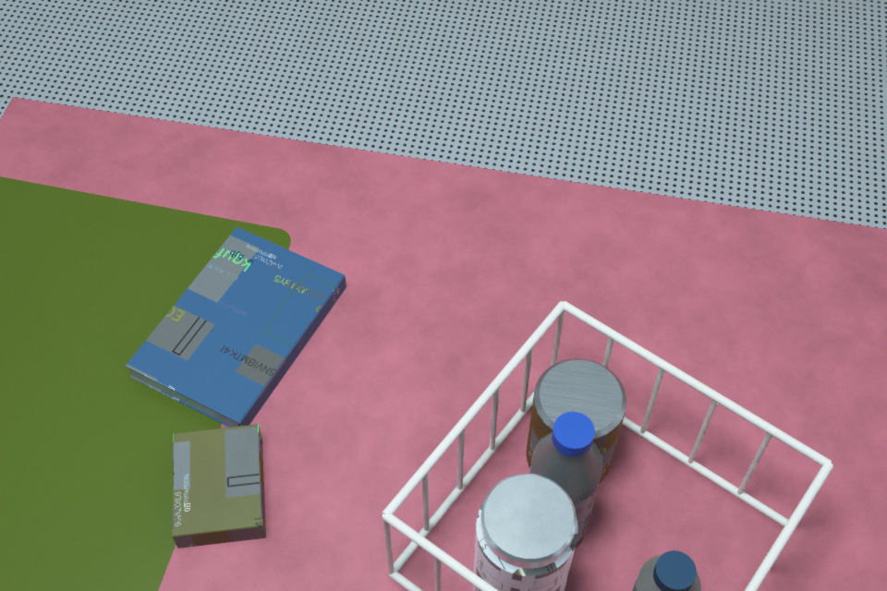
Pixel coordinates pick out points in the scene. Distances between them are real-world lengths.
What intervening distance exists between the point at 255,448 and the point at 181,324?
0.501 ft

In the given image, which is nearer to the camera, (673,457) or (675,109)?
(673,457)

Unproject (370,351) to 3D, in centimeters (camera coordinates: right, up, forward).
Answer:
(-6.7, -5.2, 105.7)

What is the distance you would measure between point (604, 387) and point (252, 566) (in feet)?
1.067

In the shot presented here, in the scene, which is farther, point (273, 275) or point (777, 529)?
point (273, 275)

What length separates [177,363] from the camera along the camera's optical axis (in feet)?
3.363

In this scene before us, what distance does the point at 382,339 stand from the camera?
1.064m

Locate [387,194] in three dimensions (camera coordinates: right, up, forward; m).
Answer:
(-0.057, 0.104, 1.163)

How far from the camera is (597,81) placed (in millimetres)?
2386

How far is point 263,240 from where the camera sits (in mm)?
1103

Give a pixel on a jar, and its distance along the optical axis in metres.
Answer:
(526,535), 0.796 metres

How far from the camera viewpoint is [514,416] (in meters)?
1.011

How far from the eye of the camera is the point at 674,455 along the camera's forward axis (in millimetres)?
990

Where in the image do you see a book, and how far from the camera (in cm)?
(237,329), 104.6 cm

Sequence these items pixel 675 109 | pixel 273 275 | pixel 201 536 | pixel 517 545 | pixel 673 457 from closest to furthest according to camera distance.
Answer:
pixel 517 545
pixel 201 536
pixel 673 457
pixel 273 275
pixel 675 109

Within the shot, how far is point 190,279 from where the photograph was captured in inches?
43.41

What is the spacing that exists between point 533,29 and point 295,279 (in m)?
1.545

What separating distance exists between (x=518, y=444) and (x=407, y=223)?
26.8 centimetres

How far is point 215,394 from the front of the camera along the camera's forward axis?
3.303 ft
